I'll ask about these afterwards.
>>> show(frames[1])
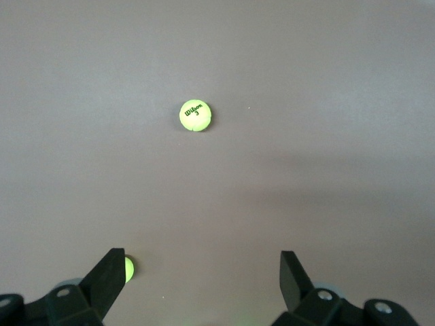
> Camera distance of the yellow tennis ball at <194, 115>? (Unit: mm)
554
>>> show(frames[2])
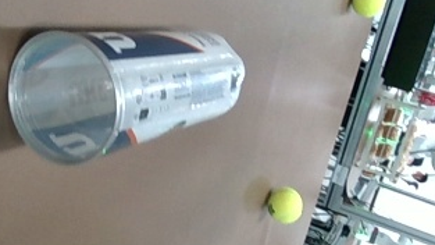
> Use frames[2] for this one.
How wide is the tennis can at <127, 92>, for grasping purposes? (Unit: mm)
75
